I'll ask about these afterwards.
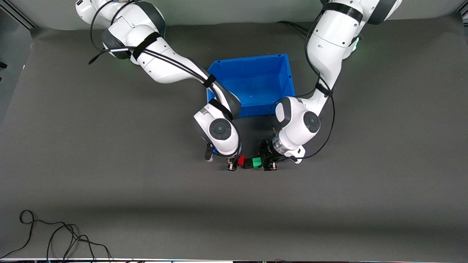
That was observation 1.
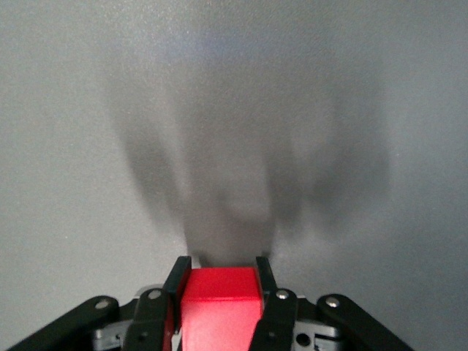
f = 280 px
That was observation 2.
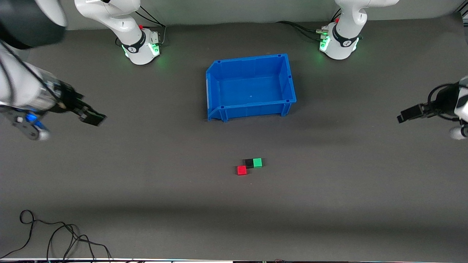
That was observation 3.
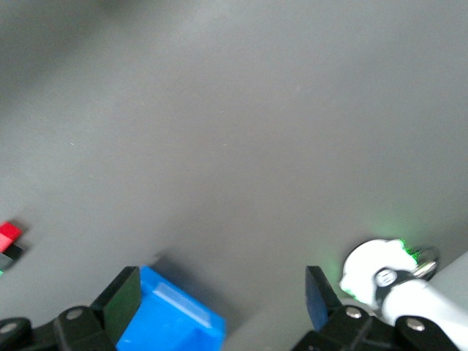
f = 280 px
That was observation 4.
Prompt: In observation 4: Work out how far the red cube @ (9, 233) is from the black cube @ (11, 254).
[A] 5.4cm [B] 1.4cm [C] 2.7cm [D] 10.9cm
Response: A

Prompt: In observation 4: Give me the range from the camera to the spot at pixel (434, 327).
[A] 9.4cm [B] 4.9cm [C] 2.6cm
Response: A

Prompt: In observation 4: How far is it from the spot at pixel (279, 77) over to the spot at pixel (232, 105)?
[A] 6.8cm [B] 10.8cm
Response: B

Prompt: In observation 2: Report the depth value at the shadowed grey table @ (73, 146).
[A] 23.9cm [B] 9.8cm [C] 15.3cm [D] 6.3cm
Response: C

